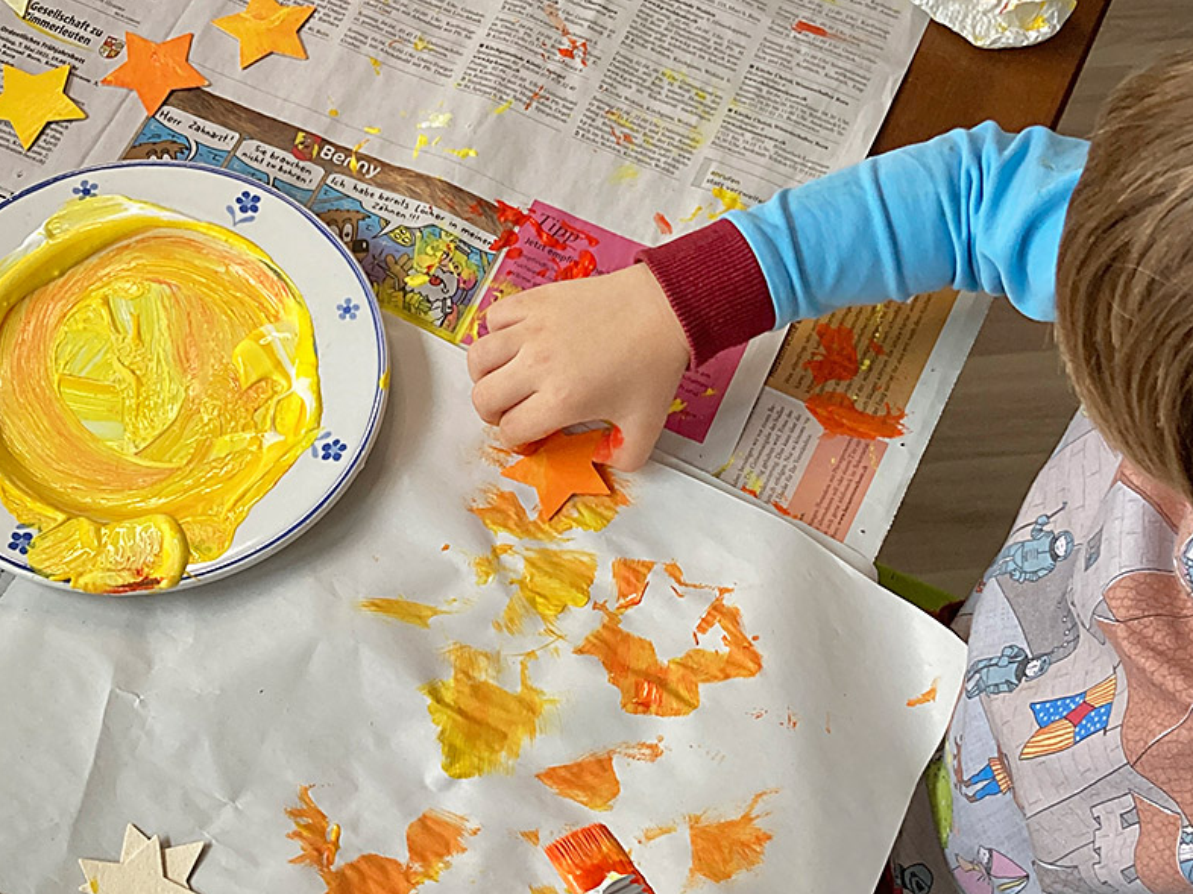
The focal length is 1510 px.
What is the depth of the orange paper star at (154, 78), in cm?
73.1
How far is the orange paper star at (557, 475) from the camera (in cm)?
67.7
